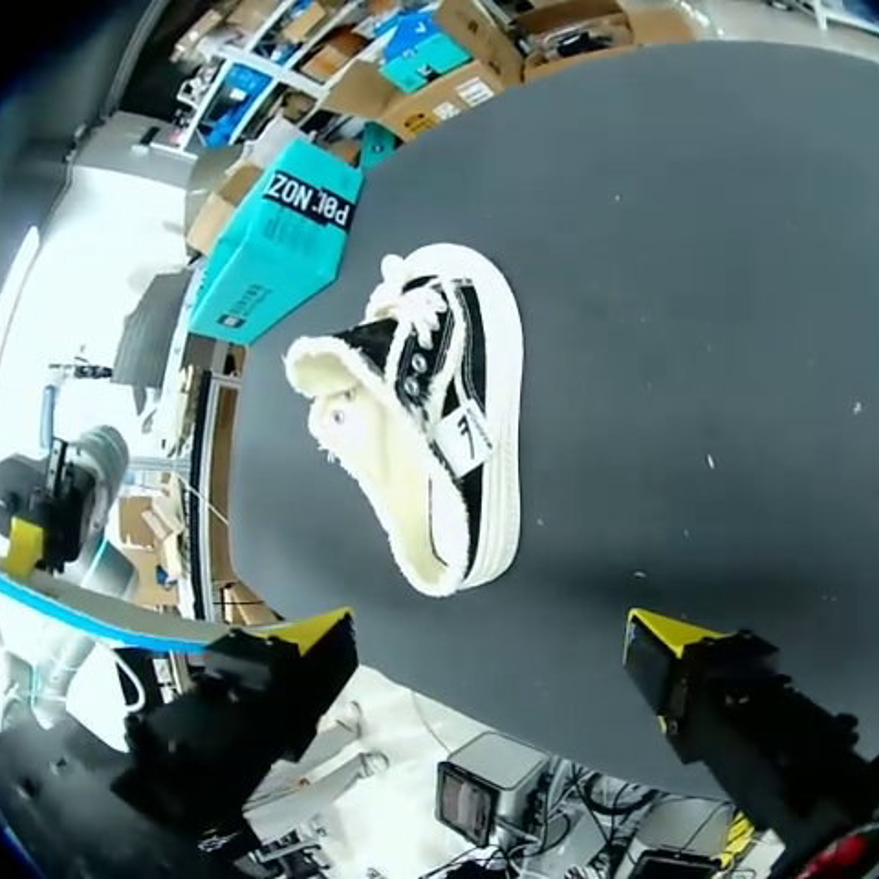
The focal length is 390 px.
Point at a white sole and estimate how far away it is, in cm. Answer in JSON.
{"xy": [451, 260], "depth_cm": 25.3}
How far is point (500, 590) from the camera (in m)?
0.258
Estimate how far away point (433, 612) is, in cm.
29.4
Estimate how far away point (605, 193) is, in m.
0.230
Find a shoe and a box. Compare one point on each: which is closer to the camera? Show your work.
Shoe: pixel (414, 389), depth: about 20.2 cm
Box: pixel (281, 248), depth: about 37.6 cm
Comparison: 20.2 < 37.6
Answer: shoe
